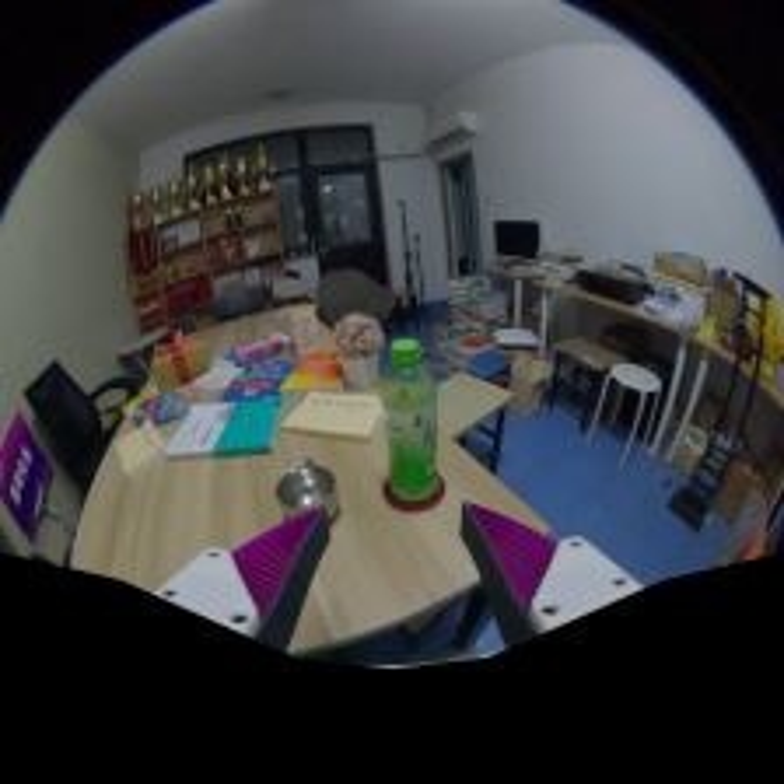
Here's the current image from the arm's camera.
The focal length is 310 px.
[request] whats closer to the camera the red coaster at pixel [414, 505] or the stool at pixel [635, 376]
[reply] The red coaster
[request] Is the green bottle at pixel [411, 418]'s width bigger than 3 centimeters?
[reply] Yes
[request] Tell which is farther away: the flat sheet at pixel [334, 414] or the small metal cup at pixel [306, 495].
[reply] The flat sheet
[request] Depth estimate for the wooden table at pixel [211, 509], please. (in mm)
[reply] 390 millimeters
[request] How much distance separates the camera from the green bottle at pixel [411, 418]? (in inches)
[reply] 12.7 inches
